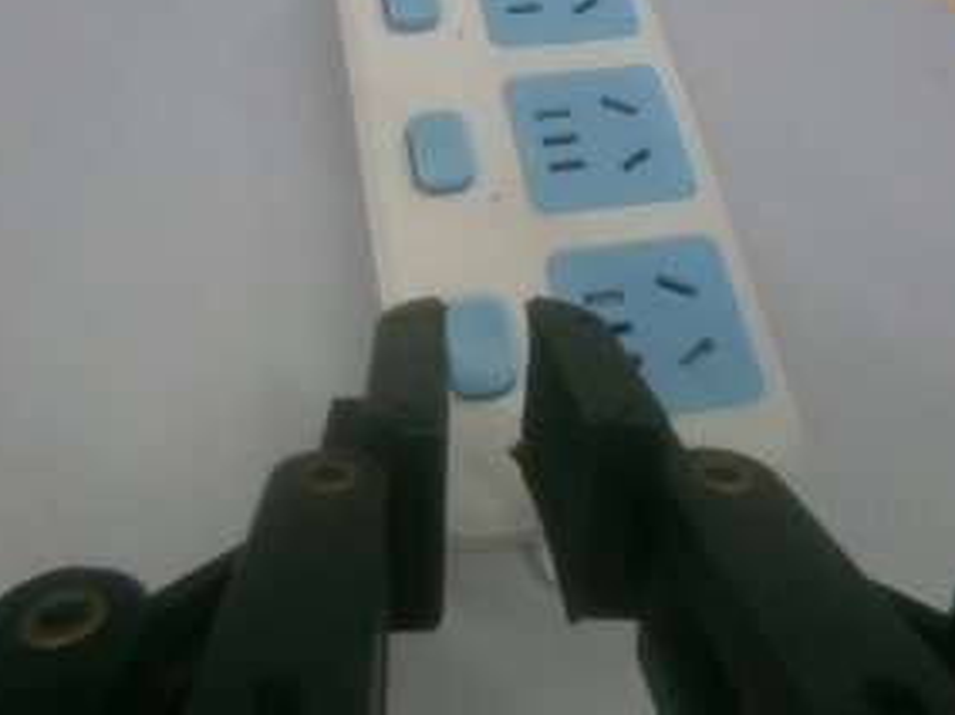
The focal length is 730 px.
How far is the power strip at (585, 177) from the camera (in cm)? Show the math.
Actual span ≈ 7.1 cm
Endpoints: (375, 240), (699, 144)
Span in the image = √((699 − 375)² + (240 − 144)²) = 338 px
Depth = focal length × actual span ÷ span in the image = 730 × 7.1 ÷ 338 = 15.3 cm
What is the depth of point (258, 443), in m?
0.155
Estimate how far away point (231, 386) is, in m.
0.159
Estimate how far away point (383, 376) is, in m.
0.085
